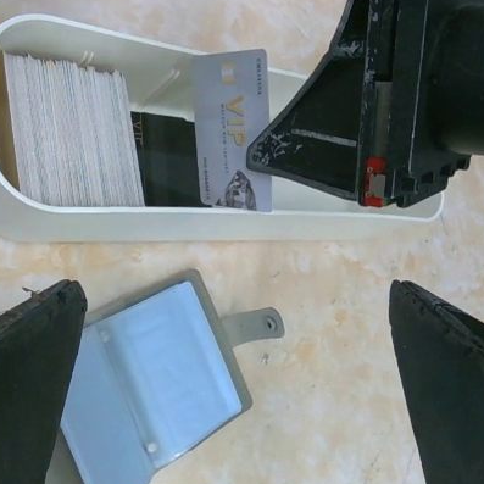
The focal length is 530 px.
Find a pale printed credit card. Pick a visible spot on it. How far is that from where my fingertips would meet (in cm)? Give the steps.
Where the fingertips would meet: pixel (235, 294), depth ≈ 14.9 cm
Pale printed credit card: pixel (228, 73), depth ≈ 28.0 cm
Forward = object depth - fingertip depth = 28.0 - 14.9 = 13.1 cm
Right of the fingertips ≈ -0.4 cm
Down from the fingertips ≈ -10.0 cm
Straight-line distance = sqrt(forward^2 + right^2 + down^2) = sqrt(13.1^2 + (-0.4)^2 + (-10.0)^2) = 16.5 cm
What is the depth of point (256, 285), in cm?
39.6
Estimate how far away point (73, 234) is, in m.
0.29
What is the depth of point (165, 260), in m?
0.36
